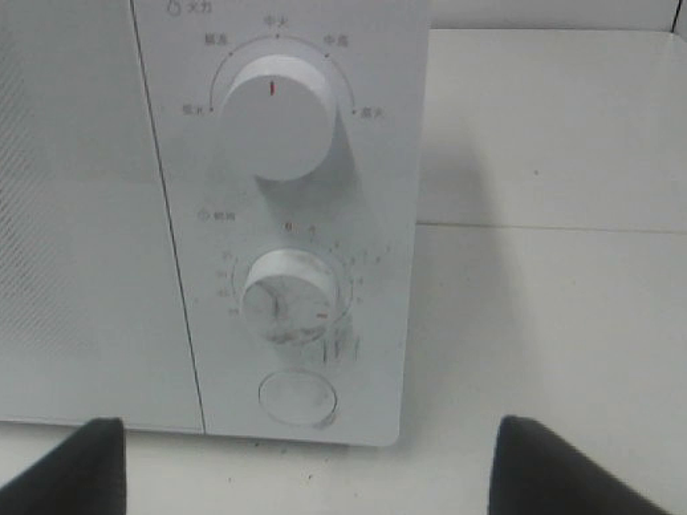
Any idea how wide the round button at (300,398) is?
Close to 0.035 metres.
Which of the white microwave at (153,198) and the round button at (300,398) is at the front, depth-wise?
The white microwave.
